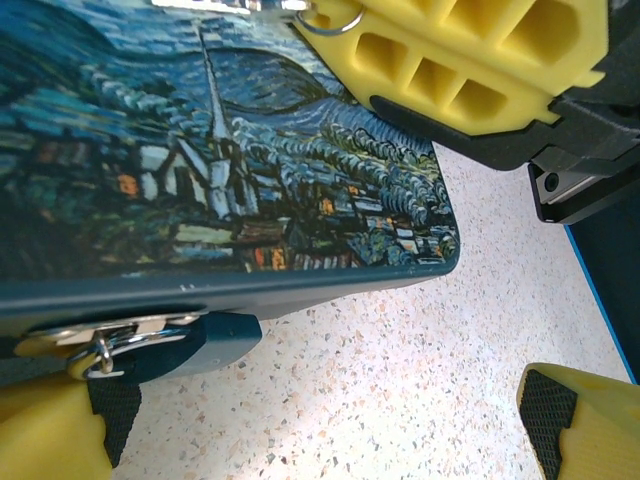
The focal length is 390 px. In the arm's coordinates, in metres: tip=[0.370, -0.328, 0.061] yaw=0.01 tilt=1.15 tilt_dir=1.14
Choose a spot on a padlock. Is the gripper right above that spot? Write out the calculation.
Padlock: at (195, 345)
Going straight down, the gripper lands at: (222, 398)
Offset right in the image: about -0.034 m
Offset up in the image: about 0.003 m
Image right, in the arm's axes = (cos(yaw), sin(yaw)) = (cos(0.01), sin(0.01)) = (1.000, 0.010)
Image up, in the arm's axes = (-sin(yaw), cos(yaw)) = (-0.010, 1.000)
Move = offset right * image right + offset up * image up = -0.034 * (1.000, 0.010) + 0.003 * (-0.010, 1.000) = (-0.034, 0.003) m
New position = tip + move = (0.370, -0.328) + (-0.034, 0.003) = (0.336, -0.325) m
Distance to move = sqrt((-0.034)^2 + 0.003^2) = 0.034 m
Lined up (within 0.02 m)? 0.034 >= 0.02, so no
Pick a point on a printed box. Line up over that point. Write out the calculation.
Printed box: at (201, 170)
Going straight down, the gripper lands at: (222, 398)
Offset right in the image: about -0.050 m
Offset up in the image: about 0.021 m
Image right, in the arm's axes = (cos(yaw), sin(yaw)) = (cos(0.01), sin(0.01)) = (1.000, 0.010)
Image up, in the arm's axes = (-sin(yaw), cos(yaw)) = (-0.010, 1.000)
Move = offset right * image right + offset up * image up = -0.050 * (1.000, 0.010) + 0.021 * (-0.010, 1.000) = (-0.050, 0.021) m
New position = tip + move = (0.370, -0.328) + (-0.050, 0.021) = (0.320, -0.307) m
Distance to move = sqrt((-0.050)^2 + 0.021^2) = 0.054 m
Lined up before the move (within 0.02 m)? 0.054 >= 0.02, so no
